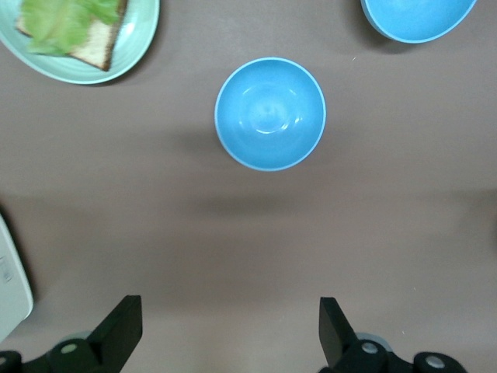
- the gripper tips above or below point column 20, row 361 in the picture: above
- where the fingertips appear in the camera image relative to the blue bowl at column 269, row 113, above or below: below
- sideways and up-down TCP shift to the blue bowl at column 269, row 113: 0.034 metres right and 0.142 metres up
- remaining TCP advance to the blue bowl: 0.251 metres
